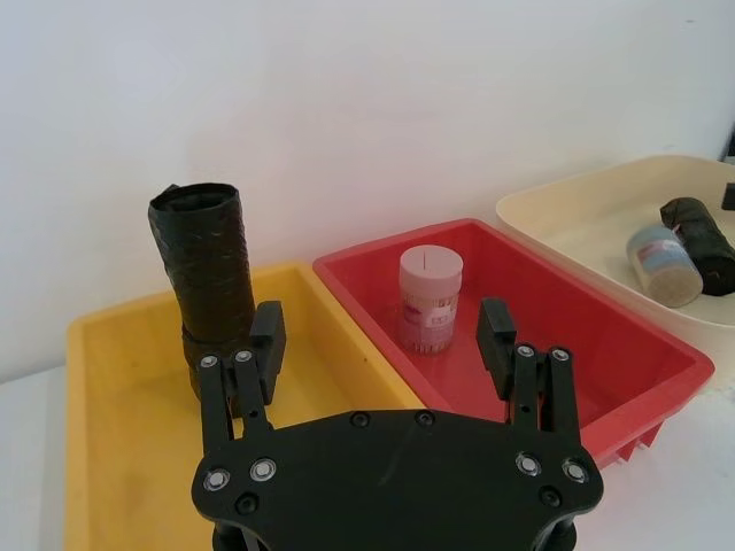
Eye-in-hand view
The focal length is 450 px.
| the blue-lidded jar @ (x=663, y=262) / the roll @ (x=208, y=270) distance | 0.457m |
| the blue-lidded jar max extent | 0.102m |
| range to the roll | 0.258m |
